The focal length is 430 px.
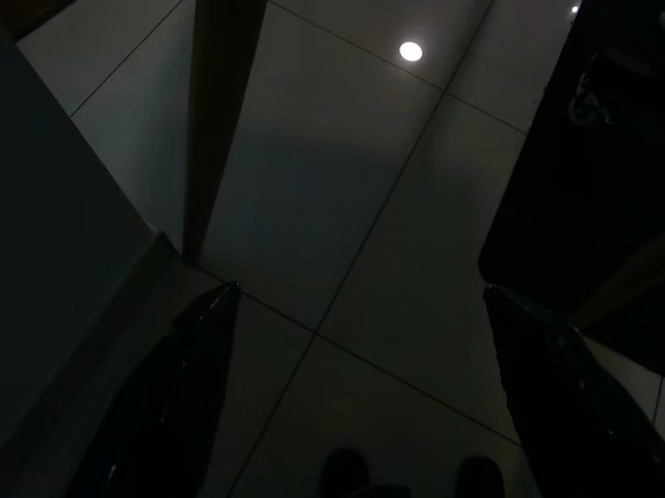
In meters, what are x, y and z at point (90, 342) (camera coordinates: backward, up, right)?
(-0.582, -0.133, -0.345)

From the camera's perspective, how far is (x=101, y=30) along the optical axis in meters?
0.84

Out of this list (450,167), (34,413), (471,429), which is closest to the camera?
(34,413)

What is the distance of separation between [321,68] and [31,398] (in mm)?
750

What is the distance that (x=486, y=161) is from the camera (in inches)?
33.67

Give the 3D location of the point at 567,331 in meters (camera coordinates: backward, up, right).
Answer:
(-0.084, -0.017, 0.046)

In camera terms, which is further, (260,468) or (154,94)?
(154,94)

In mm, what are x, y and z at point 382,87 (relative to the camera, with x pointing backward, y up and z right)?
(-881, 335, 92)

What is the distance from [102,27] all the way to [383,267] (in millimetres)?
739

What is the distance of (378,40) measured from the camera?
91.3cm

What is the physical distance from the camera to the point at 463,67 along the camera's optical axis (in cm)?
91.4

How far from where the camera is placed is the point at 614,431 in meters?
0.07

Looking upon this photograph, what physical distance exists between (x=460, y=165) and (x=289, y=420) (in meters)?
0.57

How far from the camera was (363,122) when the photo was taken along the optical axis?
853mm

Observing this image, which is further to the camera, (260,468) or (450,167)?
(450,167)

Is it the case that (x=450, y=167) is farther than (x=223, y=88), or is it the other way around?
(x=450, y=167)

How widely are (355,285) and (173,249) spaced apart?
0.31 metres

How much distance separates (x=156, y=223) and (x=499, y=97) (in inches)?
28.89

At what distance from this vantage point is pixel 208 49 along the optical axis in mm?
301

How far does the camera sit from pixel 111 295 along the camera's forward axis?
0.57 meters

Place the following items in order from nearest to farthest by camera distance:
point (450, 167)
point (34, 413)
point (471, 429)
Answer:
point (34, 413)
point (471, 429)
point (450, 167)

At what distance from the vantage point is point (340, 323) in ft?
2.33

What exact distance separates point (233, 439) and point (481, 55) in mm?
905
